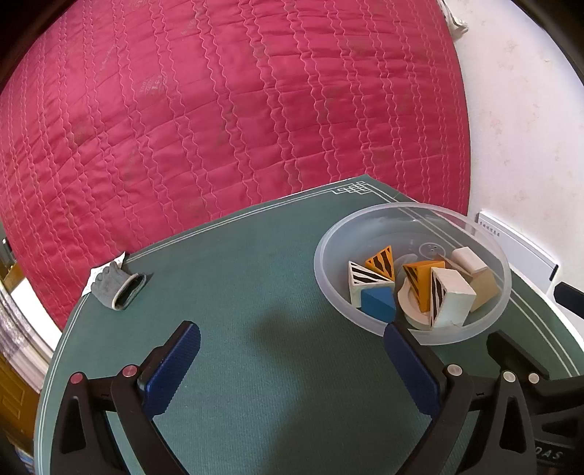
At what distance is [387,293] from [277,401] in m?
0.128

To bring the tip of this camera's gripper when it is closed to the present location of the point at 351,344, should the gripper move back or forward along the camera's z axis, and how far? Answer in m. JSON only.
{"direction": "forward", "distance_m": 0.054}

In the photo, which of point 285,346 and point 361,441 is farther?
point 285,346

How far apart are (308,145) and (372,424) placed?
1.636 ft

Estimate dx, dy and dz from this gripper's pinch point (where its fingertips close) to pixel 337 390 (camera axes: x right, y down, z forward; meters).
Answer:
(0.035, 0.071, 0.022)

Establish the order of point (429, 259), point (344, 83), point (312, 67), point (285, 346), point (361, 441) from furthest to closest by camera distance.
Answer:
point (344, 83) > point (312, 67) > point (429, 259) > point (285, 346) > point (361, 441)

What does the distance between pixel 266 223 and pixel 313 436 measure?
348 mm

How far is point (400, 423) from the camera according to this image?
115mm

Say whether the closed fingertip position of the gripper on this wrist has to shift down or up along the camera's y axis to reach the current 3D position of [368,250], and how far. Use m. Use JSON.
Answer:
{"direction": "up", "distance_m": 0.042}

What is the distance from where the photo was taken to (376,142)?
1.582 feet

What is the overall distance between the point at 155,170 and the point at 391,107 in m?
0.582

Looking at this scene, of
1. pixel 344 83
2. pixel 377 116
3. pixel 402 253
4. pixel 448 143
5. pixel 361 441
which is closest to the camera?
pixel 361 441

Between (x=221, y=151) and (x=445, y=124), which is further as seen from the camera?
(x=445, y=124)

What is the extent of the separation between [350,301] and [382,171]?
44.3 cm

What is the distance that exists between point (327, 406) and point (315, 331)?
7.5 centimetres

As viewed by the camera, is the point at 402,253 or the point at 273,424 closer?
the point at 273,424

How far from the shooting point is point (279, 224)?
0.392 meters

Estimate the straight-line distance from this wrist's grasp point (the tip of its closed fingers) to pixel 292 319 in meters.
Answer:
0.097

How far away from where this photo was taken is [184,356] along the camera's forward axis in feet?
0.289

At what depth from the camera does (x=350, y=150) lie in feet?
1.581

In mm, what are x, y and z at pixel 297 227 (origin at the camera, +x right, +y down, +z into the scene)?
(7, -47, 370)

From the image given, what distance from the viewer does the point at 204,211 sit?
47.1 cm

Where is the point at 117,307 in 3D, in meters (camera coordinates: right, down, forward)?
(-0.283, 0.082, 0.273)

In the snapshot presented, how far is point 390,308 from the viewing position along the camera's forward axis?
0.558 ft

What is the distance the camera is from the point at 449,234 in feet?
0.864

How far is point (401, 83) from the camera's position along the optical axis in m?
0.403

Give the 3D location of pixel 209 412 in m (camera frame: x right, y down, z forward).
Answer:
(-0.073, 0.135, 0.151)
